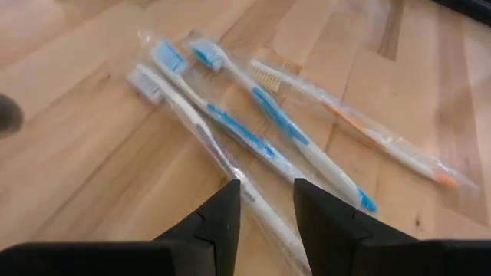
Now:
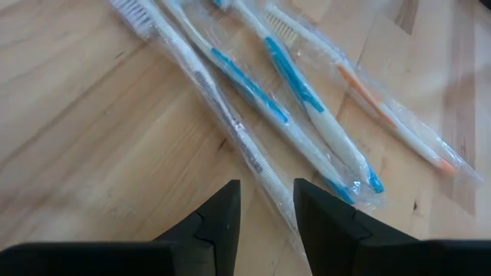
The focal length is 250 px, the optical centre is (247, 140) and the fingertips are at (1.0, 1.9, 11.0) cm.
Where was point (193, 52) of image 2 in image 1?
[193, 109]
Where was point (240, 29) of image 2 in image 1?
[230, 85]
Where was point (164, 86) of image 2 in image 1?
[170, 141]
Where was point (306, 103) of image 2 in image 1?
[294, 138]
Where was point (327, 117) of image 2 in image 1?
[313, 148]
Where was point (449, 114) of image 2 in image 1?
[445, 131]
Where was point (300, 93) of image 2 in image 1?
[287, 131]
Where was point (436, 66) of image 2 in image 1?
[426, 87]
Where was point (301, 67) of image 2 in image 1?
[286, 108]
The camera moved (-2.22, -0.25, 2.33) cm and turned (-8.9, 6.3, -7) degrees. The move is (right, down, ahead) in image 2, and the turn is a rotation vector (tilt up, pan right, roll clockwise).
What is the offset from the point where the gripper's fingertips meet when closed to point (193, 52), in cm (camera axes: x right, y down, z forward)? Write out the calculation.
Same point in image 1: (193, 109)
Lens distortion: small
Without the rotation = (193, 109) rotated by (8.9, -6.3, 7) degrees = (168, 58)
Disparity in x = 168 - 193 = -25 px
Pixels from centre = 168 - 247 = -79 px
Depth = (focal length * move right - pixels from centre * move ahead) / disparity = (250 * (-2.22) - (-79) * 2.33) / (-25) = (-555 - (-184.07)) / (-25) = -370.93 / (-25) = 14.8 cm
Right of the camera = (x - centre x) * depth / focal length = (193 - 247) * 14.8 / 250 = -3.2 cm
Down from the camera = (y - centre y) * depth / focal length = (52 - 140) * 14.8 / 250 = -5.2 cm
From the fingertips = (right, down, depth) - fingertips = (-3.2, -5.2, 14.8) - (1.0, 1.9, 11.0) = (-4.2, -7.1, 3.8) cm
Between the fingers? no
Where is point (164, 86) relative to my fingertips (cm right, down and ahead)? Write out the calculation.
Same point in image 1: (170, 141)
Lens distortion: small
Without the rotation = (170, 141) rotated by (8.9, -6.3, 7) degrees = (140, 89)
Disparity in x = 140 - 164 = -24 px
Pixels from centre = 140 - 247 = -107 px
Depth = (focal length * move right - pixels from centre * move ahead) / disparity = (250 * (-2.22) - (-107) * 2.33) / (-24) = (-555 - (-249.31)) / (-24) = -305.69 / (-24) = 12.7 cm
Right of the camera = (x - centre x) * depth / focal length = (164 - 247) * 12.7 / 250 = -4.2 cm
Down from the camera = (y - centre y) * depth / focal length = (86 - 140) * 12.7 / 250 = -2.7 cm
From the fingertips = (right, down, depth) - fingertips = (-4.2, -2.7, 12.7) - (1.0, 1.9, 11.0) = (-5.2, -4.6, 1.7) cm
Between the fingers? no
